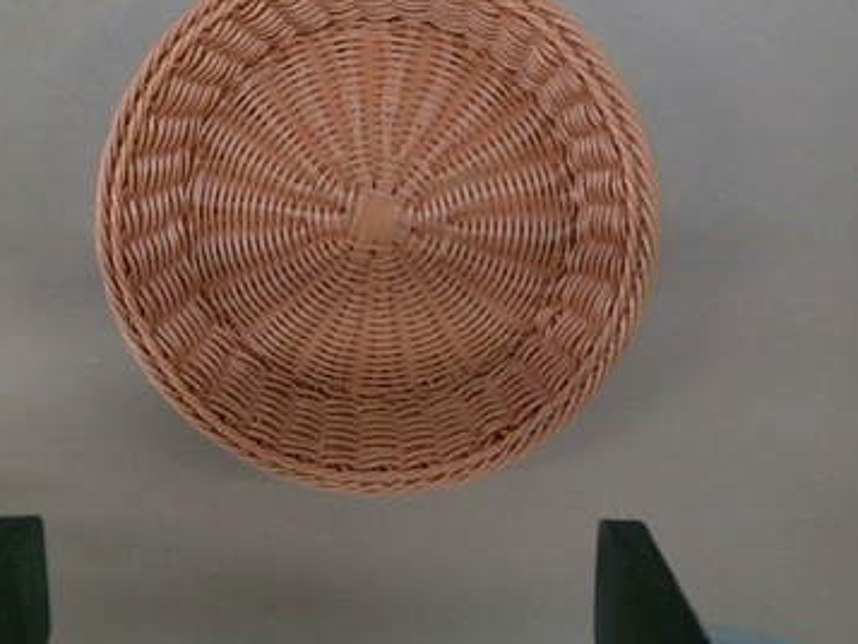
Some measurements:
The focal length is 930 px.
the basket at [376, 215] forward distance from tips along the gripper's pointing direction: 367 mm
the basket at [376, 215] offset left or right of the gripper: Right by 2 mm
the basket at [376, 215] vertical offset from gripper line, gripper frame: Up by 2 mm
